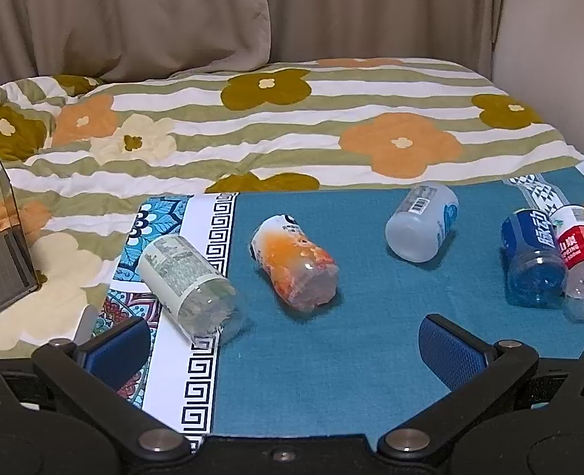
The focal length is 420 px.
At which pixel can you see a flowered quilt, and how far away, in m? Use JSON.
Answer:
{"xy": [236, 127], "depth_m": 1.046}

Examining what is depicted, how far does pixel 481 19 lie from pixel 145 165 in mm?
1258

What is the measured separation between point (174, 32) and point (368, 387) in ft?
4.503

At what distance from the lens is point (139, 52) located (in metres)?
1.368

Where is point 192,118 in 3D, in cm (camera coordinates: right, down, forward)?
(-27.5, -32.9, 110.5)

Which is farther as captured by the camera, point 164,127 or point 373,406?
point 164,127

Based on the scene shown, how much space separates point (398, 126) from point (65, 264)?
825mm

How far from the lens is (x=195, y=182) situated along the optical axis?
90.6 cm

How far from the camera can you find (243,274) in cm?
43.9

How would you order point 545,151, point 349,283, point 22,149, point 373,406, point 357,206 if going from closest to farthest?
point 373,406 → point 349,283 → point 357,206 → point 545,151 → point 22,149

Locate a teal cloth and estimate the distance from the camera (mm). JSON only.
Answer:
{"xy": [349, 374], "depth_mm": 348}

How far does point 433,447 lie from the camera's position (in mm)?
60

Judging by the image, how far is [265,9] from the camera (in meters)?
1.194

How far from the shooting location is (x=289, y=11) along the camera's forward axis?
4.368ft

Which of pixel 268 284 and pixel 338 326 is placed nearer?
pixel 338 326

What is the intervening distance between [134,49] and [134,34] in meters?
0.062

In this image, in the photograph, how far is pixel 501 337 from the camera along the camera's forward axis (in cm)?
36.1

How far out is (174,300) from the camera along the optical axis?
0.351m

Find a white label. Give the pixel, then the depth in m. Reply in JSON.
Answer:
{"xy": [188, 279], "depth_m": 0.353}

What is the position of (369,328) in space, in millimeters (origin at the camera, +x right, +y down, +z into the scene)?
(73, 85, 383)
